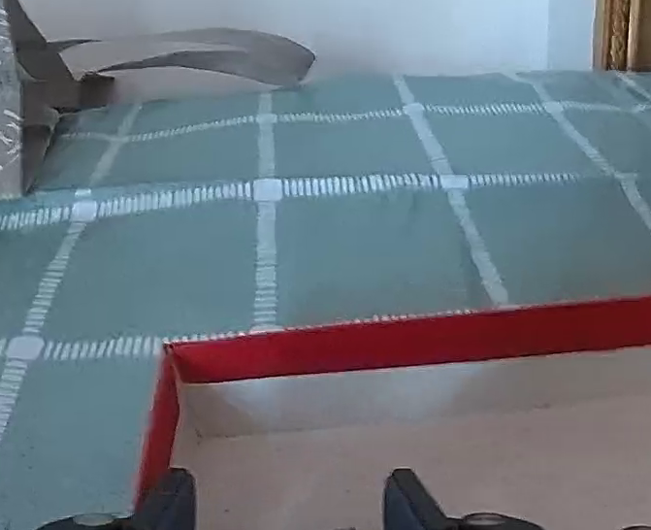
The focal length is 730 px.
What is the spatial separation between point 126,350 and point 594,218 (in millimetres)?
213

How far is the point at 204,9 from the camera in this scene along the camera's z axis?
61.2 cm

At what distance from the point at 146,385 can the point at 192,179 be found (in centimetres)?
15.4

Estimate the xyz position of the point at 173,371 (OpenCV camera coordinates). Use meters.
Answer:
(-0.042, 0.029, 0.196)

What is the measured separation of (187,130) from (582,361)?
0.953 feet

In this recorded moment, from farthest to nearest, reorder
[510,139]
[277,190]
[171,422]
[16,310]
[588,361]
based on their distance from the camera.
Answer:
[510,139] → [277,190] → [16,310] → [588,361] → [171,422]

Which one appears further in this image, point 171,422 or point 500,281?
point 500,281

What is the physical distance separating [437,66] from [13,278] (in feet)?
1.557

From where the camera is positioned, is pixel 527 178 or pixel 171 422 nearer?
pixel 171 422

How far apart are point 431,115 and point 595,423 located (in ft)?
0.870

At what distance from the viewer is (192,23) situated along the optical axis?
24.24 inches

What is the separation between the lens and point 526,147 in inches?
15.30

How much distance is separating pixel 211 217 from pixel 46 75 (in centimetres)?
15.6

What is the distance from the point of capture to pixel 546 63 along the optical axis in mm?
660

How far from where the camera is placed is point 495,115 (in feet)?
1.411

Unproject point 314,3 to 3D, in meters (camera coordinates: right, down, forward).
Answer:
(-0.008, -0.233, 0.619)

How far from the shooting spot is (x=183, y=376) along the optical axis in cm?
20.0

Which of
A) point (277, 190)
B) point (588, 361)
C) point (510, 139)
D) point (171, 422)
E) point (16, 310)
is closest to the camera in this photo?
point (171, 422)

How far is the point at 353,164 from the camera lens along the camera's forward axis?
14.70 inches

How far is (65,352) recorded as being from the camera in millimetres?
252

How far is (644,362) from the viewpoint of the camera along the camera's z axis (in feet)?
0.684

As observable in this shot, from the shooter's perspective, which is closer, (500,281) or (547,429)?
(547,429)

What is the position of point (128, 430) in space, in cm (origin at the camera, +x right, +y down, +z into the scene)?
(-6.2, 5.2, 21.8)
